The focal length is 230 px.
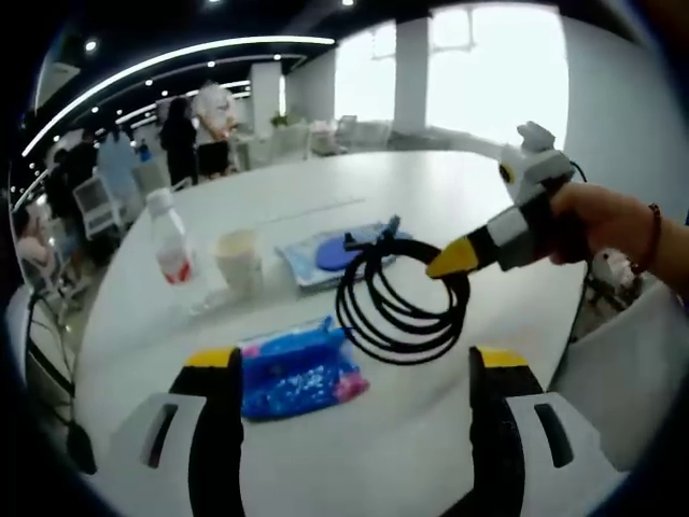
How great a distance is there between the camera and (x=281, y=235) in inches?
17.48

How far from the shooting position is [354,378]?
7.77 inches

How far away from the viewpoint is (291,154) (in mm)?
2110

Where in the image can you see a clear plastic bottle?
(171,241)

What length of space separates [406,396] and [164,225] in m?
0.321

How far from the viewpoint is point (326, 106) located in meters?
4.023

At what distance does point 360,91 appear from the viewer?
3.228 meters

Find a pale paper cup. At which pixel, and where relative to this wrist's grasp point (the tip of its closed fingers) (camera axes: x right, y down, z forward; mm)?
(240, 261), offset (-137, -41, 135)

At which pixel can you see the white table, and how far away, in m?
(431,194), 0.666 m

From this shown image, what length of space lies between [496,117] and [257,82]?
5.049 m

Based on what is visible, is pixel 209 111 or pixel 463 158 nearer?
pixel 463 158

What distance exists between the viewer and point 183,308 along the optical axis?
0.267m

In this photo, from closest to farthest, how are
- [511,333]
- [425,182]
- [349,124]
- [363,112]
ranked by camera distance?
1. [511,333]
2. [425,182]
3. [349,124]
4. [363,112]

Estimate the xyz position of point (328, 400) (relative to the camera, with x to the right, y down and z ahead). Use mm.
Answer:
(-23, 138, 182)

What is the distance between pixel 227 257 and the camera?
0.247 metres

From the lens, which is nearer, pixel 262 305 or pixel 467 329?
pixel 467 329

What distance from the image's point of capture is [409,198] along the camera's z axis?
624mm

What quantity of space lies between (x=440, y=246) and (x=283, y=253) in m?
0.287

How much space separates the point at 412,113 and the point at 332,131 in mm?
1159

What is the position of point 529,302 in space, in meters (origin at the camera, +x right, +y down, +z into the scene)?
(0.286, 0.079, 0.286)
